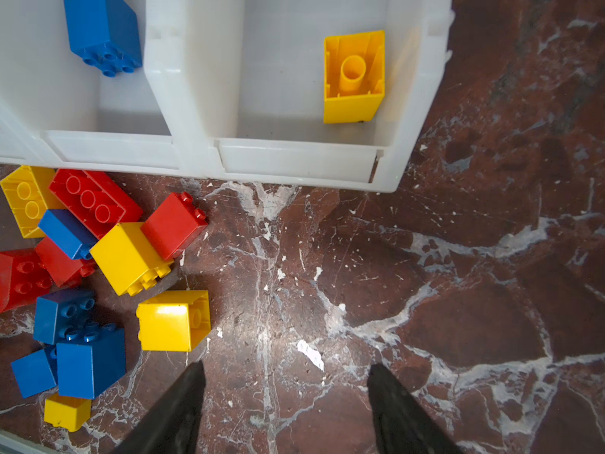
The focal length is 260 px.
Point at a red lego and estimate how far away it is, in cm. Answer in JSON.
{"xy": [175, 224], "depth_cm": 19.1}
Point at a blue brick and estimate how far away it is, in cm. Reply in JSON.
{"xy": [92, 352], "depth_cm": 19.1}
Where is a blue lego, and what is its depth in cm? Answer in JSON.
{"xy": [101, 22], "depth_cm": 17.0}
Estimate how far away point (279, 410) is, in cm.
20.2
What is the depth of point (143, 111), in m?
0.20
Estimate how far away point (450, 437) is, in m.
0.18
